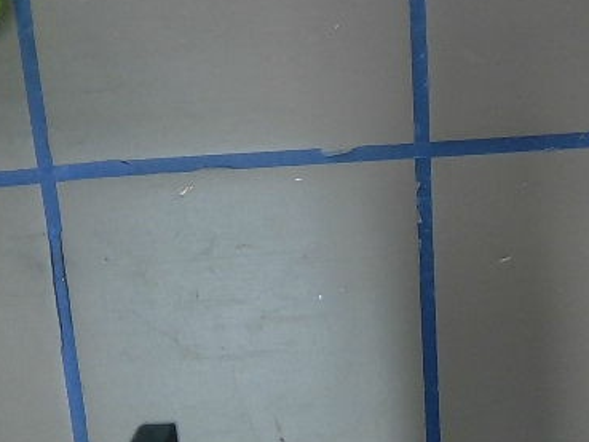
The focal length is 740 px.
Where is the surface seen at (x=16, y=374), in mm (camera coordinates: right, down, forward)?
(-185, 102, 501)

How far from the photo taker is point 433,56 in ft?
1.498

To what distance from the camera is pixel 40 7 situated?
1.543 feet

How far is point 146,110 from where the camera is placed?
47.3cm

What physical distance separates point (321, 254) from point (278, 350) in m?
0.070

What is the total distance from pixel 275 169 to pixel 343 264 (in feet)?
0.244

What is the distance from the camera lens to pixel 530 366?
0.476 m

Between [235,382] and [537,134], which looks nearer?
[537,134]

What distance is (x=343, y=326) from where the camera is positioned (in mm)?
482

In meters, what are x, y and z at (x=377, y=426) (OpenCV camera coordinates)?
(0.056, 0.138, 0.489)

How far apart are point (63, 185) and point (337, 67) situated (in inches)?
7.45

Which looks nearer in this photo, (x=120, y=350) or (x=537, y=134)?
(x=537, y=134)

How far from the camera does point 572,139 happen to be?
456 mm

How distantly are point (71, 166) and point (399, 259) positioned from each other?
0.712ft

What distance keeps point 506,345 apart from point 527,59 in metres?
0.182

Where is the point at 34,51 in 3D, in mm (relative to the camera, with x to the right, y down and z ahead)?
(-160, -104, 474)

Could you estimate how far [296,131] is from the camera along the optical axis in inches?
18.42

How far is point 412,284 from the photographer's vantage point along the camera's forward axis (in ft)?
1.558

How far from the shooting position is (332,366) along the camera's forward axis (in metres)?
0.485

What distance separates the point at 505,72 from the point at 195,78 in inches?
7.53
